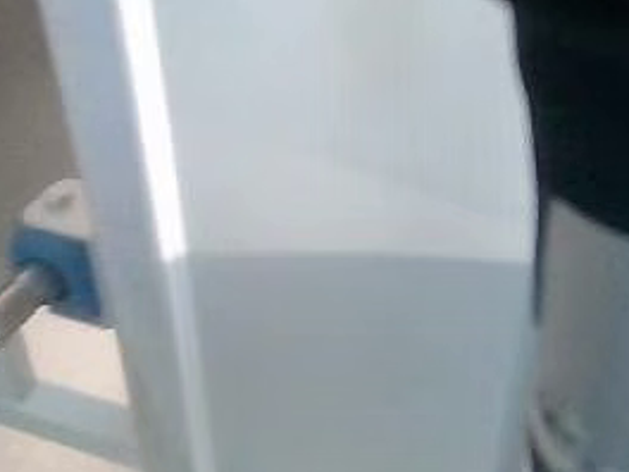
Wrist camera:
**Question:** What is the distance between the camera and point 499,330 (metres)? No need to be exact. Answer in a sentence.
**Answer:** I'd say 0.21 m.

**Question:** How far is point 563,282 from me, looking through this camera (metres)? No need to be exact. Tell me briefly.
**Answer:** Roughly 0.08 m from the viewpoint.

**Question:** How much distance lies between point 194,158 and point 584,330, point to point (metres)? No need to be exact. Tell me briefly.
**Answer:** Roughly 0.16 m in a straight line.

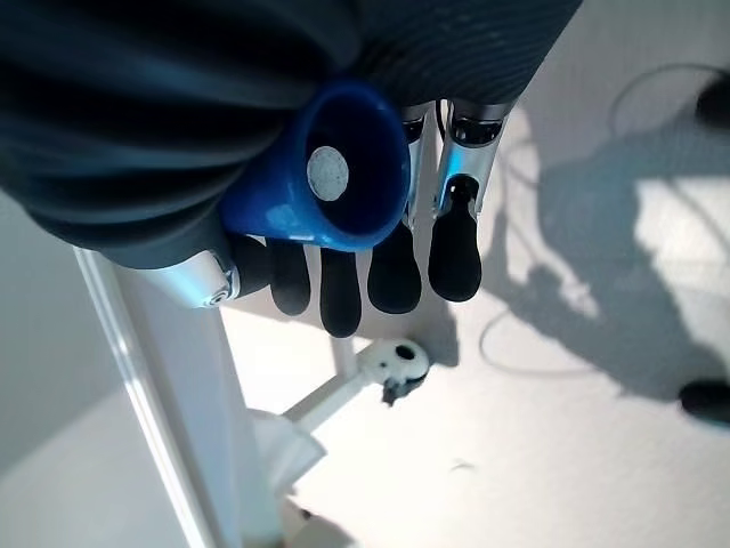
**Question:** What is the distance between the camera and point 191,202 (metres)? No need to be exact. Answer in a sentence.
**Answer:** I'd say 0.06 m.

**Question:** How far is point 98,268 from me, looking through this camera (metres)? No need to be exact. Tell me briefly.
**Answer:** Roughly 0.17 m from the viewpoint.

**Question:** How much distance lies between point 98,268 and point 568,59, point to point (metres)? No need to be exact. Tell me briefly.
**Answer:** Roughly 0.52 m in a straight line.

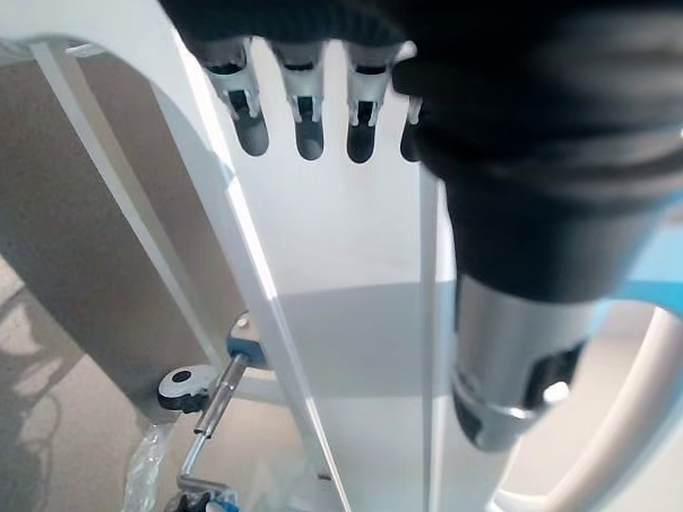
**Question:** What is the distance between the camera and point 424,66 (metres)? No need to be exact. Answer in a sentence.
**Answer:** I'd say 0.06 m.

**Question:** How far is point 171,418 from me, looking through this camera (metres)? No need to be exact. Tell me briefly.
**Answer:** Roughly 0.75 m from the viewpoint.

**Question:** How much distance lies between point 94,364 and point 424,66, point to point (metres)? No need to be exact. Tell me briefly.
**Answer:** Roughly 0.73 m in a straight line.

